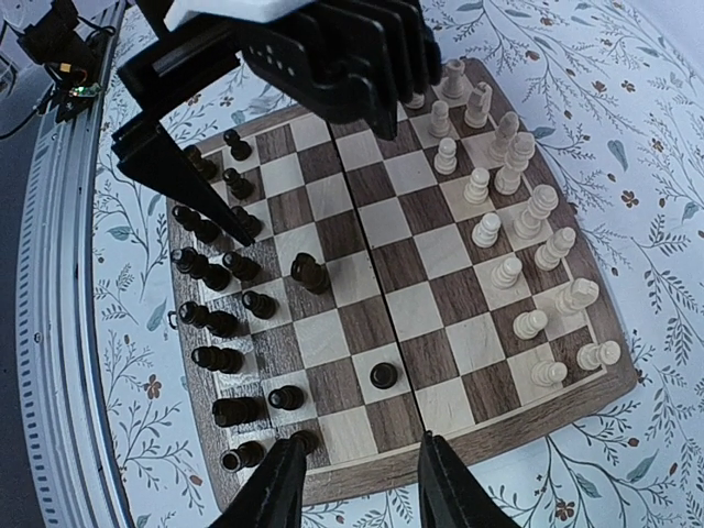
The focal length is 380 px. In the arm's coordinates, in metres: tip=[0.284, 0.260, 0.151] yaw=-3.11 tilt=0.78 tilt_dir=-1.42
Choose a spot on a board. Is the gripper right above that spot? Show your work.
Board: at (345, 197)
Where the gripper would land: (384, 418)
Offset right in the picture: about -0.019 m
Offset up in the picture: about 0.144 m
Picture right, in the arm's axes = (cos(yaw), sin(yaw)) = (cos(-3.11), sin(-3.11)) = (-1.000, -0.032)
Picture up, in the arm's axes = (-sin(yaw), cos(yaw)) = (0.032, -1.000)
Move = offset right * picture right + offset up * picture up = -0.019 * (-1.000, -0.032) + 0.144 * (0.032, -1.000) = (0.024, -0.143) m
Goal = tip + move = (0.284, 0.260) + (0.024, -0.143) = (0.308, 0.117) m
Length of the move = sqrt(0.024^2 + (-0.143)^2) = 0.145 m
Lined up (within 0.02 m)? 0.145 >= 0.02, so no
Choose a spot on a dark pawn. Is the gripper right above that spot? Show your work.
Dark pawn: at (287, 398)
Where the gripper would land: (384, 418)
Offset right in the picture: about -0.052 m
Offset up in the picture: about 0.014 m
Picture right, in the arm's axes = (cos(yaw), sin(yaw)) = (cos(-3.11), sin(-3.11)) = (-1.000, -0.032)
Picture up, in the arm's axes = (-sin(yaw), cos(yaw)) = (0.032, -1.000)
Move = offset right * picture right + offset up * picture up = -0.052 * (-1.000, -0.032) + 0.014 * (0.032, -1.000) = (0.052, -0.012) m
Goal = tip + move = (0.284, 0.260) + (0.052, -0.012) = (0.336, 0.248) m
Length of the move = sqrt(0.052^2 + (-0.012)^2) = 0.053 m
Lined up (within 0.02 m)? 0.053 >= 0.02, so no
